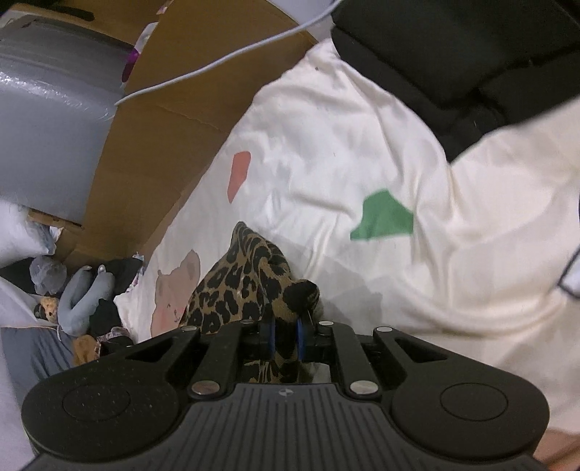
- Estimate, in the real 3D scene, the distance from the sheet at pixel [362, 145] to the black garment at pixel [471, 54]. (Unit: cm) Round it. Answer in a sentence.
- A string stretched from the sheet at pixel [362, 145] to the black garment at pixel [471, 54] would measure 12 centimetres.
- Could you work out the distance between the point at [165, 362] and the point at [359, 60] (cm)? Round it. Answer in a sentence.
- In the real scene, the point at [165, 362] and the point at [359, 60] are separated by 28 centimetres, point to point.
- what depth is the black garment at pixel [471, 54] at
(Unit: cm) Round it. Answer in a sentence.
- The photo places the black garment at pixel [471, 54] at a depth of 12 centimetres.
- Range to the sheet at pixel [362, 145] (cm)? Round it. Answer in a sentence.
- The camera is separated from the sheet at pixel [362, 145] by 21 centimetres.
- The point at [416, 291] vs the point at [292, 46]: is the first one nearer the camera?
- yes
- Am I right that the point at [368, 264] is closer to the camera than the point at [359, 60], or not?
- yes
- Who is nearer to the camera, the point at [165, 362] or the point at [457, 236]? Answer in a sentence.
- Out of the point at [165, 362] and the point at [457, 236], closest to the camera is the point at [165, 362].
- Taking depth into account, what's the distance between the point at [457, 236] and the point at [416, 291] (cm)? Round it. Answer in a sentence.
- Taking depth into account, the point at [457, 236] and the point at [416, 291] are 4 centimetres apart.
